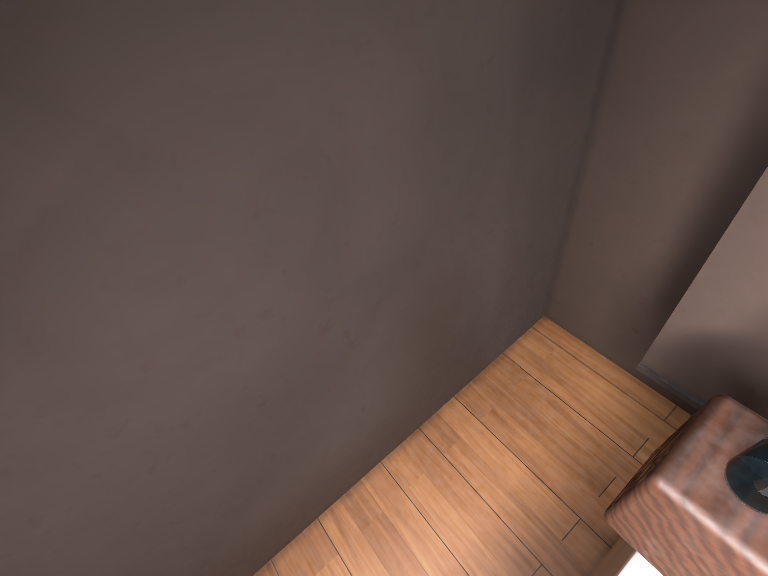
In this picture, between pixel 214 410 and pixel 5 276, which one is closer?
pixel 5 276

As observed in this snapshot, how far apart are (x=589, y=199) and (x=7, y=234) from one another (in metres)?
1.961

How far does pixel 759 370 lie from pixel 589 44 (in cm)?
110.9

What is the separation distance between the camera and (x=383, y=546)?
1930 millimetres

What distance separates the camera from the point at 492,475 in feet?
6.730

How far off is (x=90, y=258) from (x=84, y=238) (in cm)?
4.1

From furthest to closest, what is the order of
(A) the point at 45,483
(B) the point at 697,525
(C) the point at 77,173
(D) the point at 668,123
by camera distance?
(D) the point at 668,123 → (A) the point at 45,483 → (B) the point at 697,525 → (C) the point at 77,173

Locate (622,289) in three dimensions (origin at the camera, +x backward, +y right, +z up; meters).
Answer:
(-1.963, 1.174, -0.007)

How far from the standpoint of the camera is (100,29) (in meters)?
0.569

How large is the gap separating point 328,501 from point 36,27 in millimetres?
2082

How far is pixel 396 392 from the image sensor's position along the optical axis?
1.834m

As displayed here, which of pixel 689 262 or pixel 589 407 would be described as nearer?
pixel 689 262

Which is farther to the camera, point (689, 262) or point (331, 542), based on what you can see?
point (331, 542)

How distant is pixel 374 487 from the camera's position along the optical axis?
2.107 m

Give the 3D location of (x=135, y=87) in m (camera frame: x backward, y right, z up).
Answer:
(-0.629, -0.392, 0.316)

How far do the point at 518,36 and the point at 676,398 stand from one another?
1.994 m

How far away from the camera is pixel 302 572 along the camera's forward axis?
1.916 meters

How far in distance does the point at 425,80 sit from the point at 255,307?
0.708 metres

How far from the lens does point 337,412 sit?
1592 mm

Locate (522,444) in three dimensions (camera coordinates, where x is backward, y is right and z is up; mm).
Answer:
(-2123, 737, -833)

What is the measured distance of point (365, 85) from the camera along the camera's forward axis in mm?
881

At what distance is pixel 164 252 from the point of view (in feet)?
2.630

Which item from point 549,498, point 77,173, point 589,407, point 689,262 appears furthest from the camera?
point 589,407
